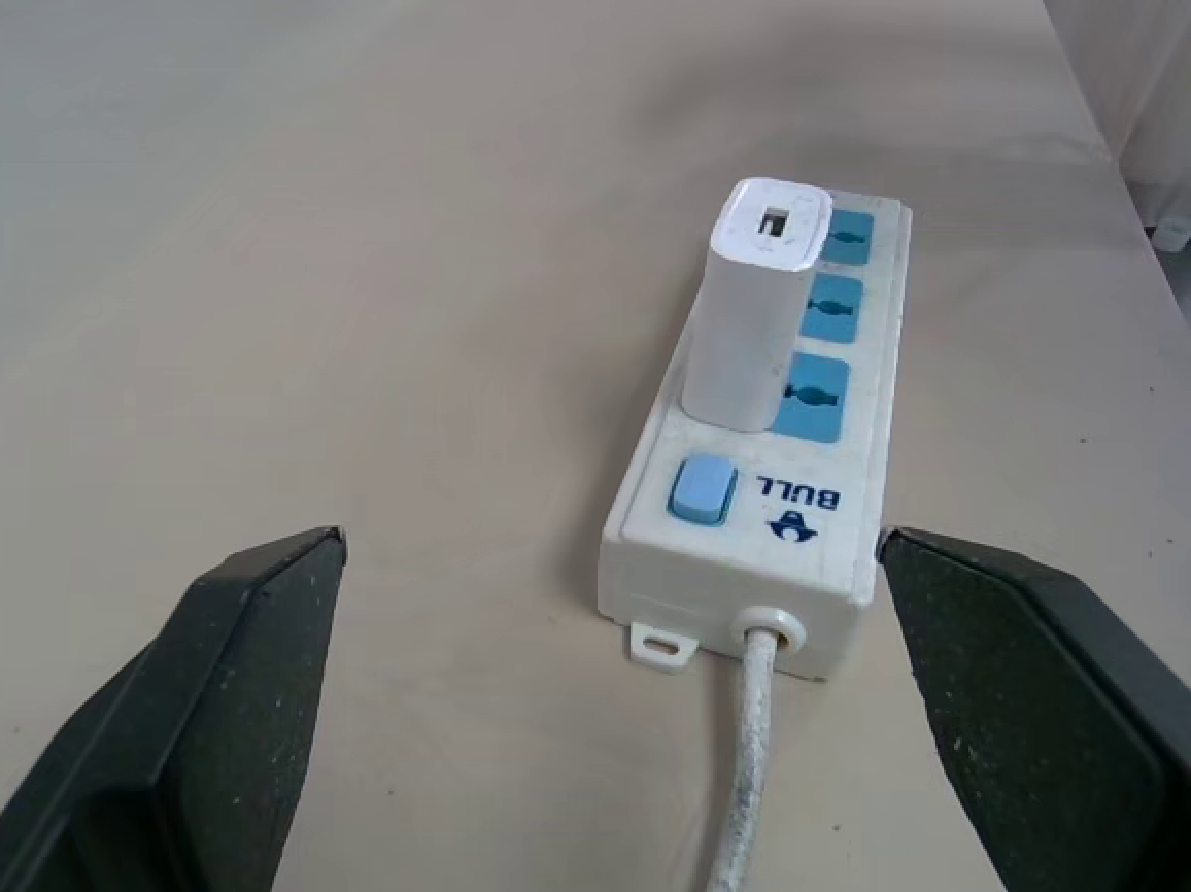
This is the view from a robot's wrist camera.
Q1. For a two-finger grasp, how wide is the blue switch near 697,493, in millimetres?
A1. Around 12 mm

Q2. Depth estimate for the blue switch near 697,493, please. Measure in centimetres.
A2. Around 17.3 cm

